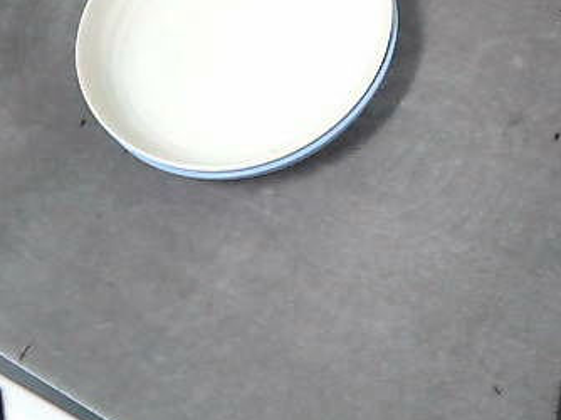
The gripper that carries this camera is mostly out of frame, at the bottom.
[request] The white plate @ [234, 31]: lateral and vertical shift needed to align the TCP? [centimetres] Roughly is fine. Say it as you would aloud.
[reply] Three centimetres left and one centimetre up.
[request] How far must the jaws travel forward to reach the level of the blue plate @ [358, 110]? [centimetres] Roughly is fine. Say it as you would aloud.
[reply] Thirty-three centimetres.
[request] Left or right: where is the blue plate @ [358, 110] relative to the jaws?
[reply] Right.
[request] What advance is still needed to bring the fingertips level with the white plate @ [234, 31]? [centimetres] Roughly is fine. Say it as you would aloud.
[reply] Forty-one centimetres.
